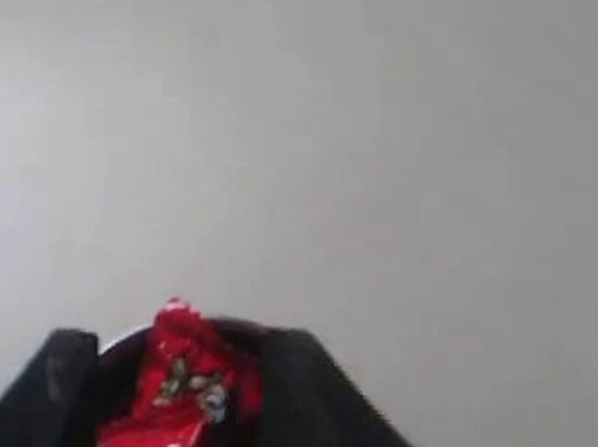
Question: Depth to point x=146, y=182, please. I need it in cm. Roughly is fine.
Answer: It's roughly 27 centimetres from the lens.

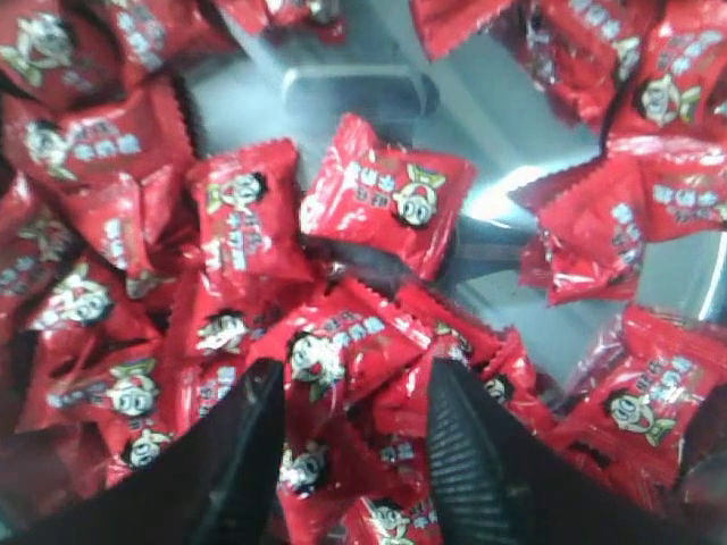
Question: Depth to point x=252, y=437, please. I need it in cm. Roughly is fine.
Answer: It's roughly 9 centimetres from the lens.

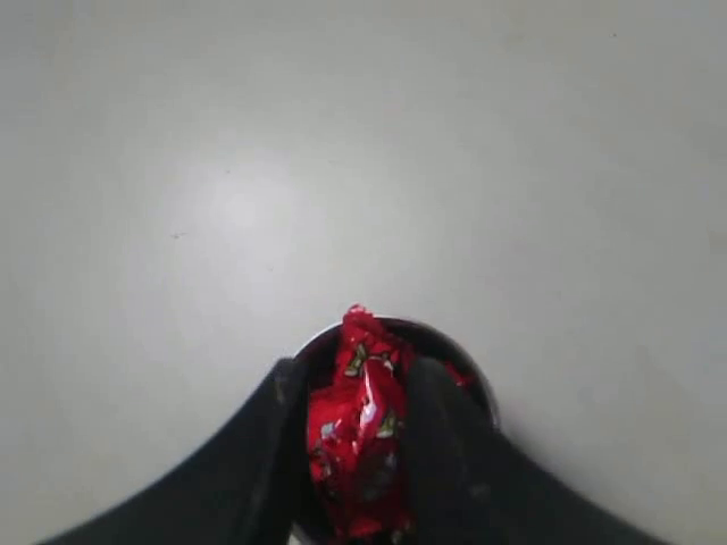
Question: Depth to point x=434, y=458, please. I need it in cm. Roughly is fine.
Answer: It's roughly 9 centimetres from the lens.

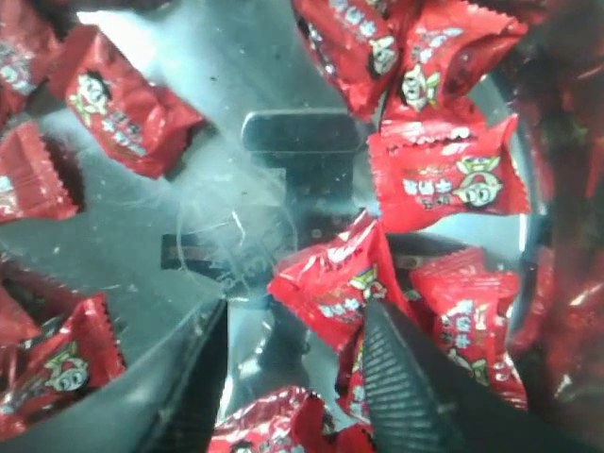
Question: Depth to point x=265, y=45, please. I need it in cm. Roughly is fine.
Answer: It's roughly 14 centimetres from the lens.

